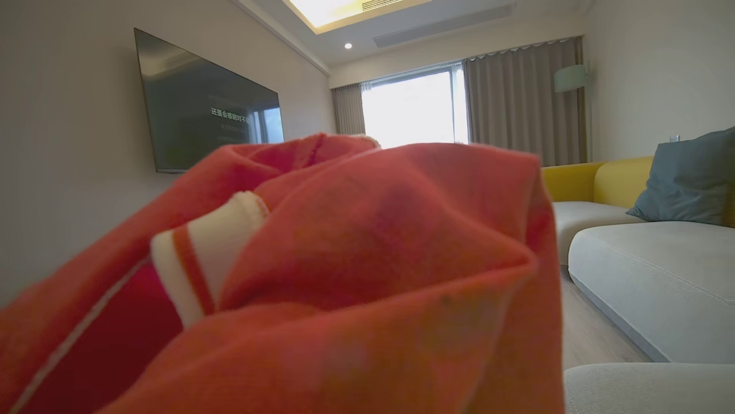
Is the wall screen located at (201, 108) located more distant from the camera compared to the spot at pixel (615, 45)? no
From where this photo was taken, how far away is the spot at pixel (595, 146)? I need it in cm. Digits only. 278.7
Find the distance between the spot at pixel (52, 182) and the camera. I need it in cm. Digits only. 106.6
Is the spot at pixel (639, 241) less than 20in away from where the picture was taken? no
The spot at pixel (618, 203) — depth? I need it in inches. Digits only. 73.7
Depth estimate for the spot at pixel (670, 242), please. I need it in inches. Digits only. 36.5
